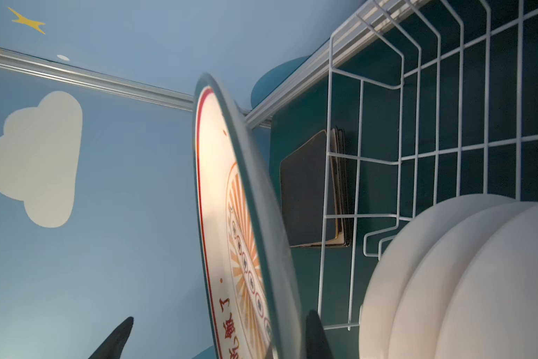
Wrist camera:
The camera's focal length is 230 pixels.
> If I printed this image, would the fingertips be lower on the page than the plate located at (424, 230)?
Yes.
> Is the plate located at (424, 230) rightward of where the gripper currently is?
Yes.
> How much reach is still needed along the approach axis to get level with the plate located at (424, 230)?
Ignoring sideways offset, the plate located at (424, 230) is ahead of the fingertips along the gripper's pointing direction by 0.073 m.
